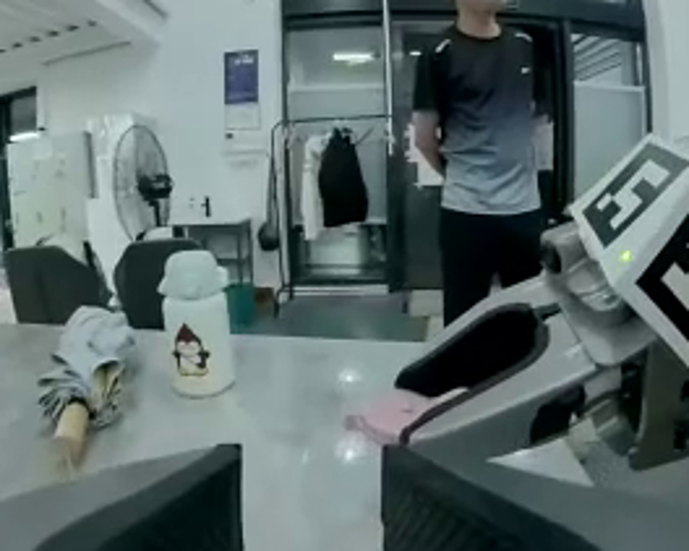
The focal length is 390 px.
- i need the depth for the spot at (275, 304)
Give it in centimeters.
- Around 315.8 cm.
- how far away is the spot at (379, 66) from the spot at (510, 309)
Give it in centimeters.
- Straight line: 346.9 cm.
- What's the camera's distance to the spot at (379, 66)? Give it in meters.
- It's roughly 3.163 m from the lens.
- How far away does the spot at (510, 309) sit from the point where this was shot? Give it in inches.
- 8.9 in or so.
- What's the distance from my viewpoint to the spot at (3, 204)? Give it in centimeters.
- Roughly 334.6 cm from the viewpoint.
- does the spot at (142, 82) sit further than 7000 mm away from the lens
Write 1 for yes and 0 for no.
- 0
